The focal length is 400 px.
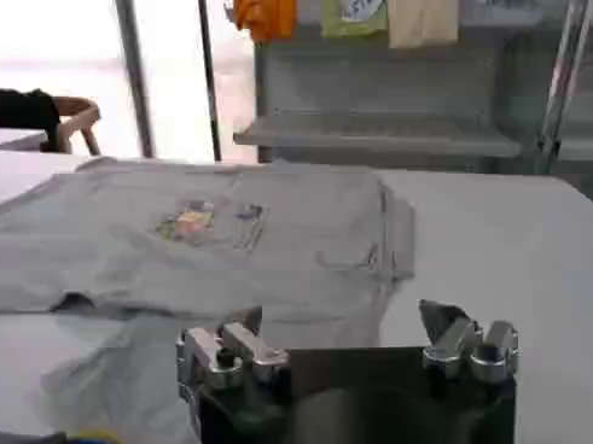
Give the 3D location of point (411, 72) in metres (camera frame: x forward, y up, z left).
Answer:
(1.488, 0.564, -0.436)

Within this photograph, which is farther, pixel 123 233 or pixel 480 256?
pixel 123 233

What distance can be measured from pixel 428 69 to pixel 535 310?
1335 millimetres

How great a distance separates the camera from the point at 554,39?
96.9cm

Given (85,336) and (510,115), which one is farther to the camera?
(510,115)

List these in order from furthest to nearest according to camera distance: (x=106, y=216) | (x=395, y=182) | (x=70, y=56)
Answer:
(x=70, y=56) > (x=395, y=182) > (x=106, y=216)

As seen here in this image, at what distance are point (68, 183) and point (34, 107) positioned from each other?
4.981ft

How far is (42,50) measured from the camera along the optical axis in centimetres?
207.4

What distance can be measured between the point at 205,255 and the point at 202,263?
0.019 m

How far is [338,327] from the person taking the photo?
0.327 metres

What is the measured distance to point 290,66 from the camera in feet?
5.183

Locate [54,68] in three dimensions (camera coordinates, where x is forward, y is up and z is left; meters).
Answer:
(2.097, 0.759, 1.187)

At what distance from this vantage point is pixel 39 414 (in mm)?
268

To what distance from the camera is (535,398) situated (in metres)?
0.252

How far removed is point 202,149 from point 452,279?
1.822 m

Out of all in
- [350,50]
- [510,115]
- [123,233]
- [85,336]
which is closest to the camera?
[85,336]

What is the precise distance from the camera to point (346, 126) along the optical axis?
4.560 feet

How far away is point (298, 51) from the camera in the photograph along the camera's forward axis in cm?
154.9

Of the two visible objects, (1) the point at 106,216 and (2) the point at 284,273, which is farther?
(1) the point at 106,216

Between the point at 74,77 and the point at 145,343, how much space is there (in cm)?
217.8

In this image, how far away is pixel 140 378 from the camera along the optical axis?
287 millimetres

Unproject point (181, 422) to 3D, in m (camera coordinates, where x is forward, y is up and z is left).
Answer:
(0.251, -0.124, 0.070)

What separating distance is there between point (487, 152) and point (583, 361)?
1.025 metres
